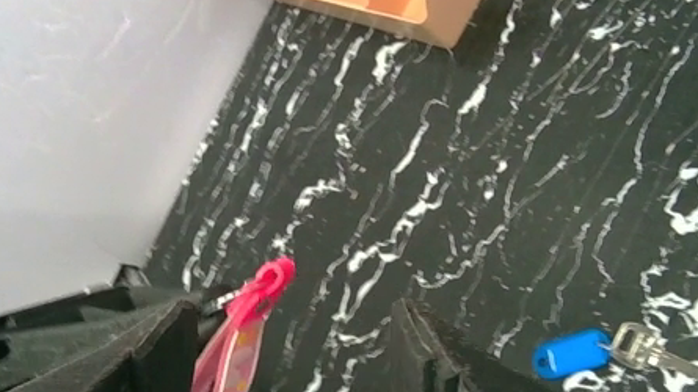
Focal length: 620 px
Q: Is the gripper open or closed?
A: The gripper is open, with a gap between its fingers.
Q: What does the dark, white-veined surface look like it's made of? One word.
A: Marble
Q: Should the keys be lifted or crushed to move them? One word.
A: Lifted
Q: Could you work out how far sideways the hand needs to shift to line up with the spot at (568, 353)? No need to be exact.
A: 15 centimetres right
